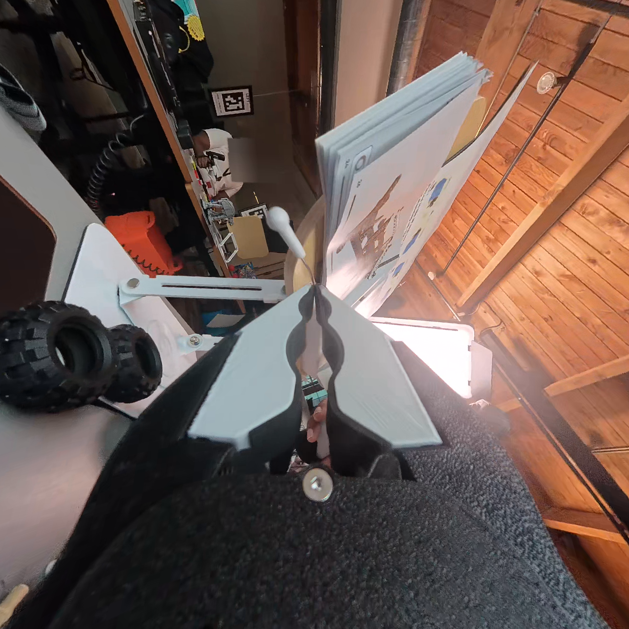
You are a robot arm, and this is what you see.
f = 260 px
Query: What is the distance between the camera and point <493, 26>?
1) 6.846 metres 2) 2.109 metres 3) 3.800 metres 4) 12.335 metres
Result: 2
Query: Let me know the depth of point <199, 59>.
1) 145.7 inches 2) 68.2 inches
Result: 2
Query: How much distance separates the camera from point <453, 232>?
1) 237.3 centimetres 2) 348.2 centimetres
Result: 2
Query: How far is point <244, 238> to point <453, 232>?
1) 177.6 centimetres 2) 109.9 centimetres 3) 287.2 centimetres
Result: 3
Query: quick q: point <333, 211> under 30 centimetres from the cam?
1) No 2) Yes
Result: 2
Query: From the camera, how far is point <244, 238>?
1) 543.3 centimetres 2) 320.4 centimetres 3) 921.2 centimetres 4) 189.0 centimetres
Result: 4
